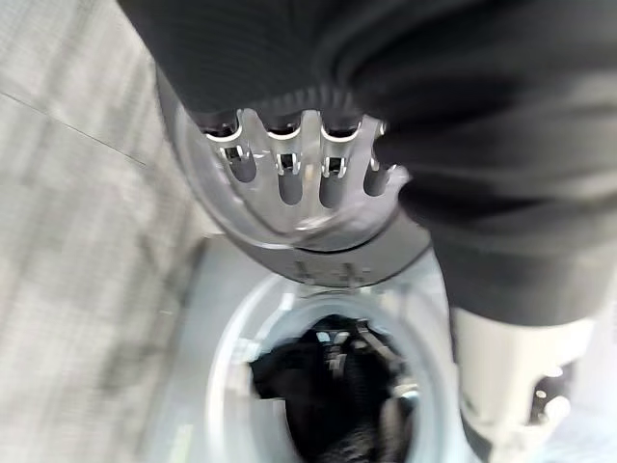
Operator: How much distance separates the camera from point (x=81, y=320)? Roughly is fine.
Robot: 0.54 meters
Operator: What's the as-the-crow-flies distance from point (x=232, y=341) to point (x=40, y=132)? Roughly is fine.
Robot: 0.47 meters
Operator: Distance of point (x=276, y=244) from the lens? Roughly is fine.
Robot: 0.42 meters
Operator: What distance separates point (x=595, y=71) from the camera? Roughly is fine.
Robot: 0.04 meters
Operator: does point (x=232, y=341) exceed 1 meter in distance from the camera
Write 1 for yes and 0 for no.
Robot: 0
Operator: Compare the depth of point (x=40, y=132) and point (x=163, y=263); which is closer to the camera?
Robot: point (x=40, y=132)
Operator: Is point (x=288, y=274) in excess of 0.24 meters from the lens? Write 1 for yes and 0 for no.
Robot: 1
